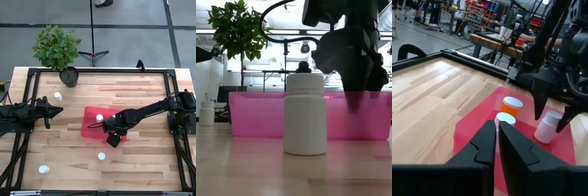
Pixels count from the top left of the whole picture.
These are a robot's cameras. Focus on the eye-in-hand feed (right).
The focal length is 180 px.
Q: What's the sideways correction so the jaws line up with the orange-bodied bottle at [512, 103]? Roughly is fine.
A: It's 2 inches to the right.
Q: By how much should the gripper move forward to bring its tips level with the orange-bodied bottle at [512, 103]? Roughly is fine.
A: 10 inches along the approach axis.
